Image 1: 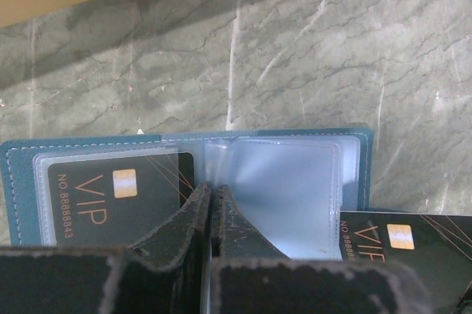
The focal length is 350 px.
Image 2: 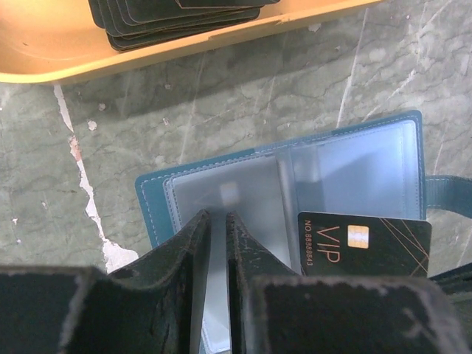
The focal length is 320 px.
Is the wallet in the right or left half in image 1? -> left
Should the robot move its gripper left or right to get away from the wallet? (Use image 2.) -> left
